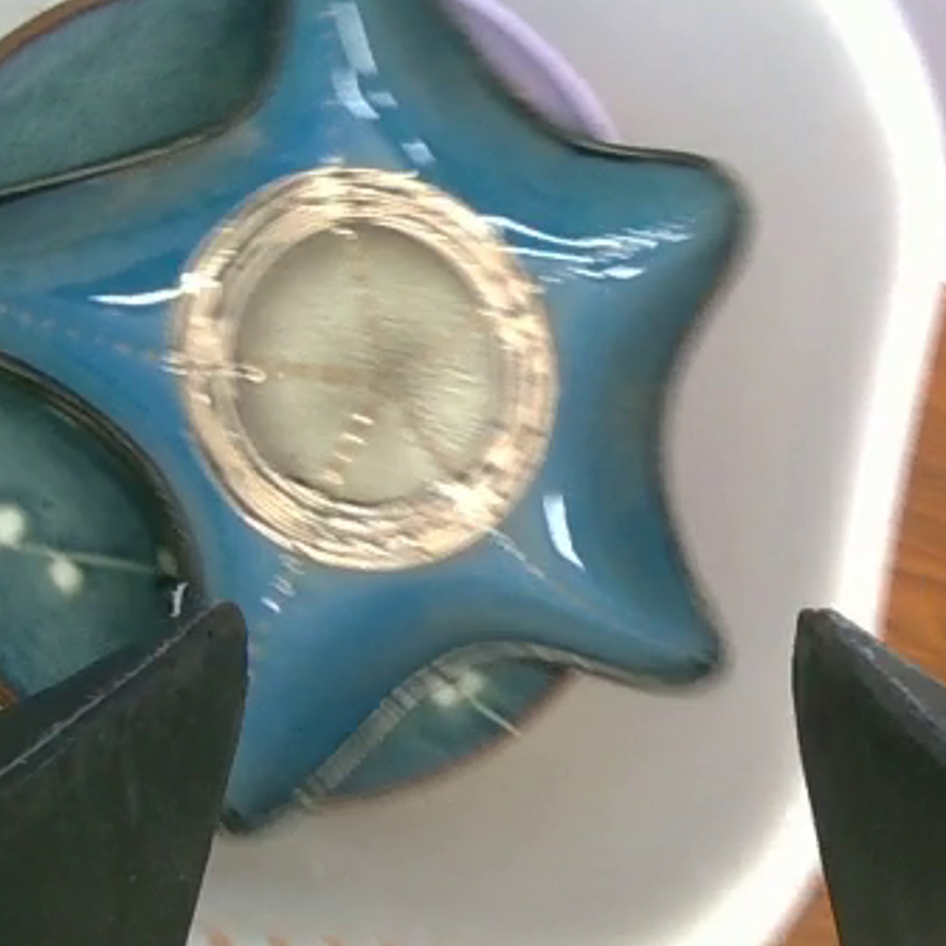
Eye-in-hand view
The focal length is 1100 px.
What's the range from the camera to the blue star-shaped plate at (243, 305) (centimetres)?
~26.7 centimeters
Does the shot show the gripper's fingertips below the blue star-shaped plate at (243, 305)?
yes
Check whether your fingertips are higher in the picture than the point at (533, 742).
yes
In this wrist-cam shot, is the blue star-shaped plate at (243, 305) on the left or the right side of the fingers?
left
